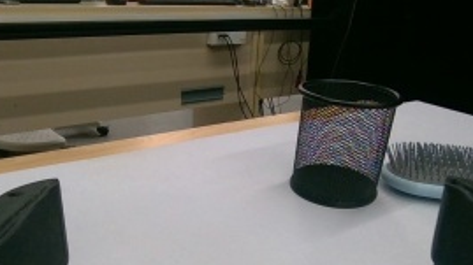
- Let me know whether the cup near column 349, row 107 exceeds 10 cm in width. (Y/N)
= N
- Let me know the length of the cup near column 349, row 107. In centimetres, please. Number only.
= 12
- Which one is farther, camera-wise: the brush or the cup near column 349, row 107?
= brush
